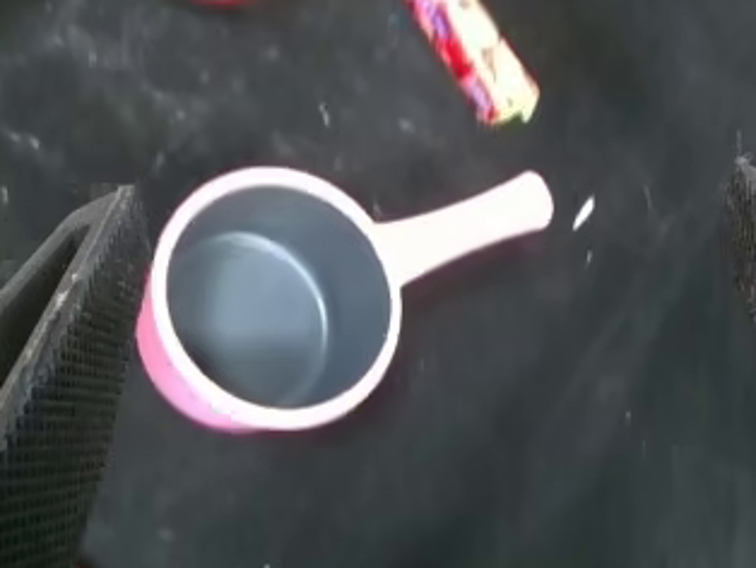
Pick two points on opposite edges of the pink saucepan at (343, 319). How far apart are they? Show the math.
Actual size ≈ 7.7 cm
Edges: (342, 415), (346, 198)
Apparent size = sqrt((346 - 342)^2 + (415 - 198)^2) = 217 px
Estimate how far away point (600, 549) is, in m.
0.343
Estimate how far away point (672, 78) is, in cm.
47.2
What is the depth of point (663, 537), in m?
0.360
